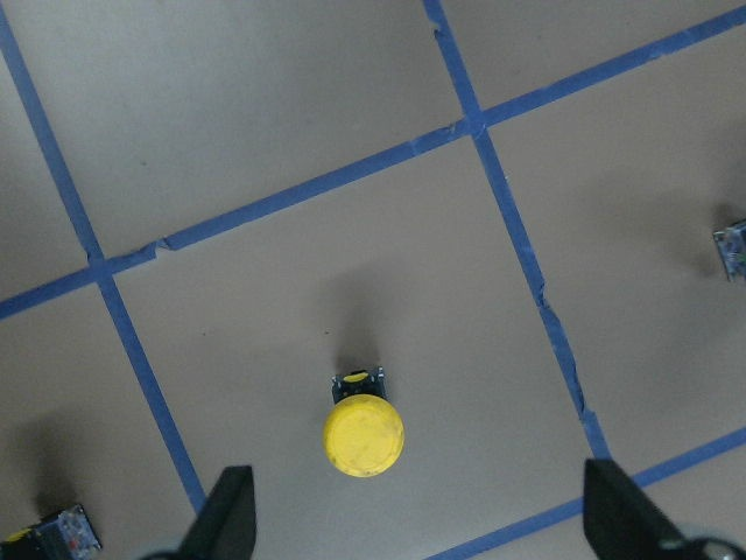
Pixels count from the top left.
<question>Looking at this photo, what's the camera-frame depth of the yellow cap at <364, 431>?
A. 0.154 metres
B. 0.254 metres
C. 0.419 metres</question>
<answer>B.</answer>
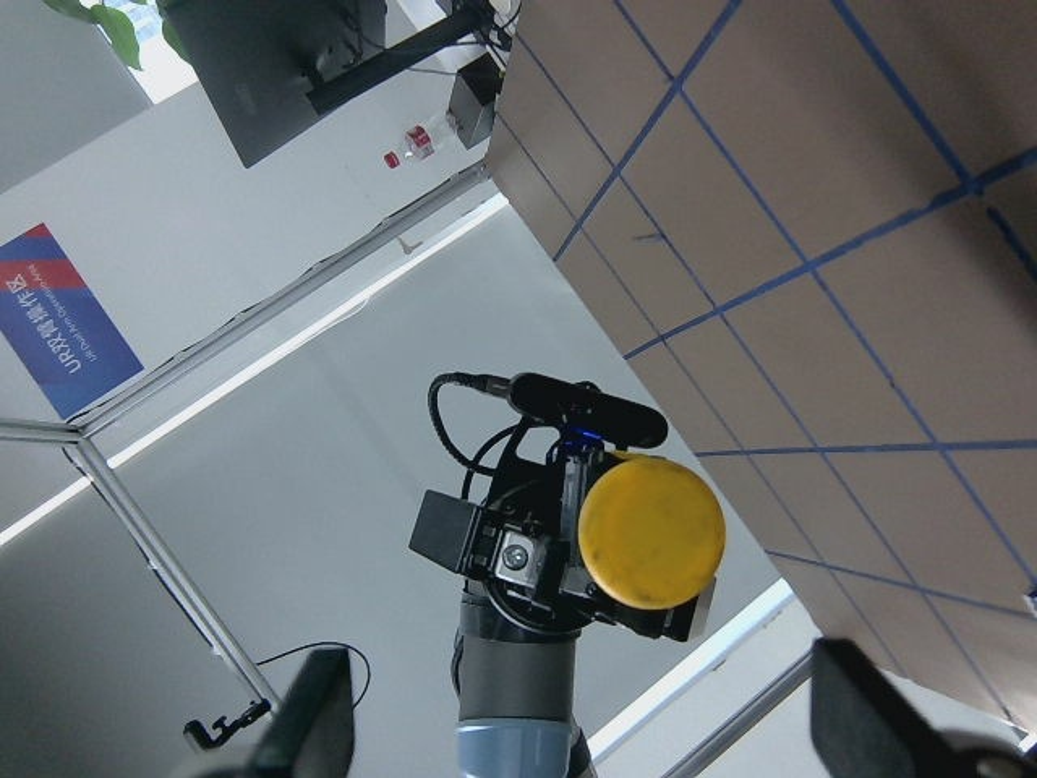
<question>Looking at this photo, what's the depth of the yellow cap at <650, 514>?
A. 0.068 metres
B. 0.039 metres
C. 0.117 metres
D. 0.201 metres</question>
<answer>D.</answer>
